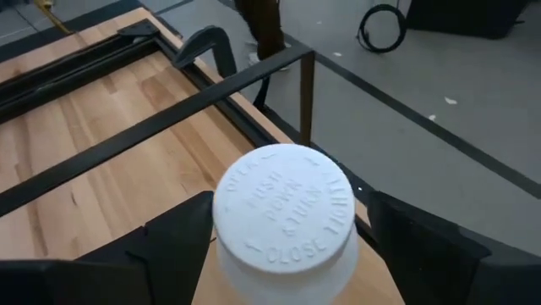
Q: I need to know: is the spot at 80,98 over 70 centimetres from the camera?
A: no
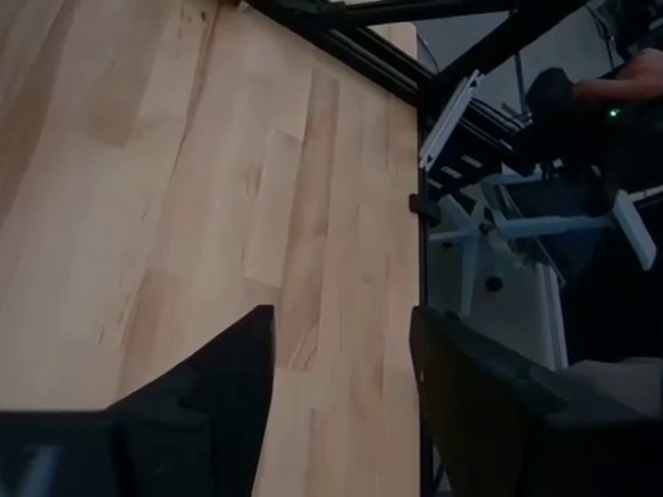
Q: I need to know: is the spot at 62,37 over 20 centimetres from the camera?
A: yes
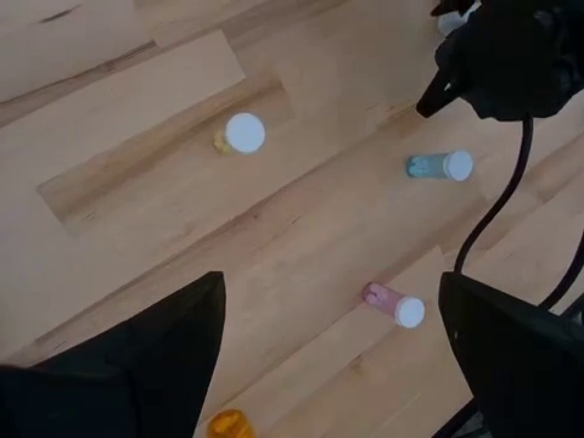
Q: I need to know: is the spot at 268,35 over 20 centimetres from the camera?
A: yes
